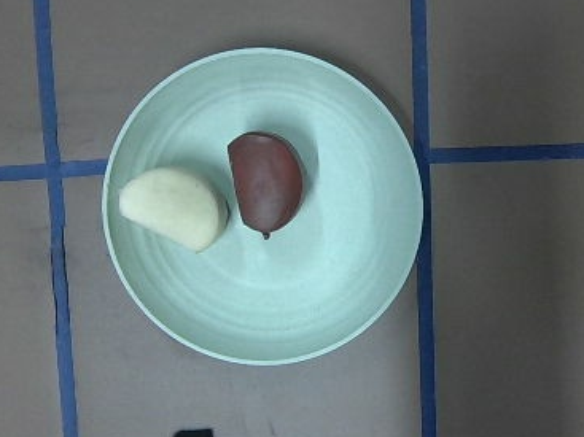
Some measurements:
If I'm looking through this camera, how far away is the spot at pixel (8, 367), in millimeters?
532 mm
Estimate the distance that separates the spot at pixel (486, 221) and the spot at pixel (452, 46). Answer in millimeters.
118 mm
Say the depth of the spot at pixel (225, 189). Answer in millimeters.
494 mm
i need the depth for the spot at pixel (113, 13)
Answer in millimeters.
491 mm
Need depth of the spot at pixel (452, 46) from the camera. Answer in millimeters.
467 mm
